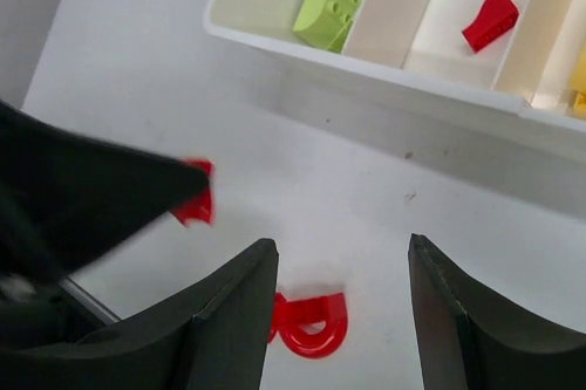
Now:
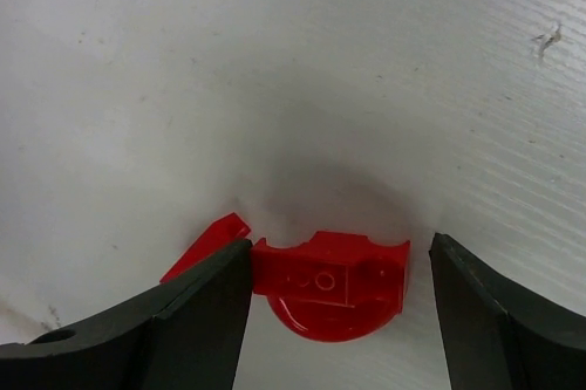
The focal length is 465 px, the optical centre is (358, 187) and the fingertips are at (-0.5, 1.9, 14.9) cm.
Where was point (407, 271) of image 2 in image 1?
[347, 307]
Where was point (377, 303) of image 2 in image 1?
[338, 326]
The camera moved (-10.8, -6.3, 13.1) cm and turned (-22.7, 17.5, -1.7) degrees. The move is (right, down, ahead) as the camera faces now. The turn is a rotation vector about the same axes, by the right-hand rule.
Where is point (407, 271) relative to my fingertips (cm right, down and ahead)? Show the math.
Match in image 1: (347, 307)
Lens distortion: small
Corrected for the turn = (347, 307) rotated by (22.7, -17.5, 1.7) degrees = (198, 117)
Shift in x = 198 - 407 = -209 px
Pixels from centre = 198 - 358 = -160 px
Depth = (focal length · move right - pixels from centre · move ahead) / shift = (465 · (-10.8) - (-160) · 13.1) / (-209) = (-5022 - (-2096)) / (-209) = -2926 / (-209) = 14.0 cm
Right of the camera = (x - centre x) · depth / focal length = (407 - 358) · 14.0 / 465 = 1.5 cm
Down from the camera = (y - centre y) · depth / focal length = (271 - 187) · 14.0 / 465 = 2.5 cm
From the fingertips = (right, down, depth) - fingertips = (1.5, 2.5, 14.0) - (-0.5, 1.9, 14.9) = (2.0, 0.6, -0.9) cm
Between the fingers? yes
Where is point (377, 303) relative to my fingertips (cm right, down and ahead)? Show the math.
Match in image 1: (338, 326)
Lens distortion: small
Corrected for the turn = (338, 326) rotated by (22.7, -17.5, 1.7) degrees = (189, 136)
Shift in x = 189 - 377 = -188 px
Pixels from centre = 189 - 358 = -169 px
Depth = (focal length · move right - pixels from centre · move ahead) / shift = (465 · (-10.8) - (-169) · 13.1) / (-188) = (-5022 - (-2213.9)) / (-188) = -2808.1 / (-188) = 14.9 cm
Right of the camera = (x - centre x) · depth / focal length = (377 - 358) · 14.9 / 465 = 0.6 cm
Down from the camera = (y - centre y) · depth / focal length = (303 - 187) · 14.9 / 465 = 3.7 cm
From the fingertips = (right, down, depth) - fingertips = (0.6, 3.7, 14.9) - (-0.5, 1.9, 14.9) = (1.1, 1.8, 0.0) cm
Between the fingers? maybe
